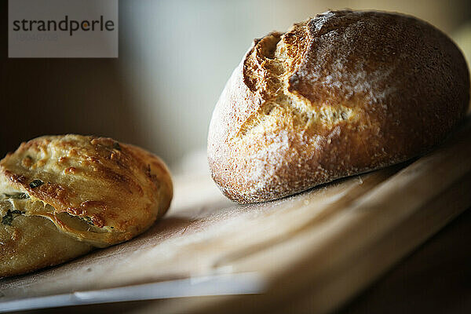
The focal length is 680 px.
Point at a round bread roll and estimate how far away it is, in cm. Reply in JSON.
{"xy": [333, 103], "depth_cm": 26.6}
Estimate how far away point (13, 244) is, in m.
0.273
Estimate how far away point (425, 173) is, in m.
0.265
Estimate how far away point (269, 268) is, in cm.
22.9
